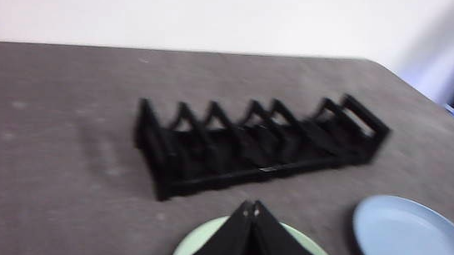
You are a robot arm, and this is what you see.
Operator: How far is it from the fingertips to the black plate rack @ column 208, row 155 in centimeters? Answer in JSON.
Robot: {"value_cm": 34.6}
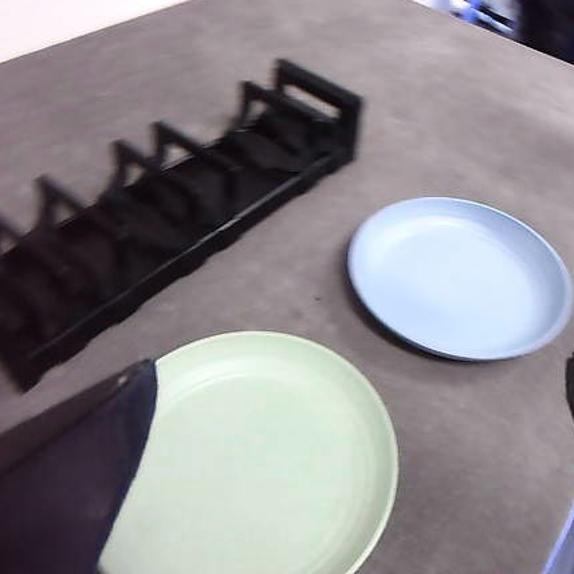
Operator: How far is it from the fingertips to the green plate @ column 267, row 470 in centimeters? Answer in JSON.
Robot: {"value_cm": 31.4}
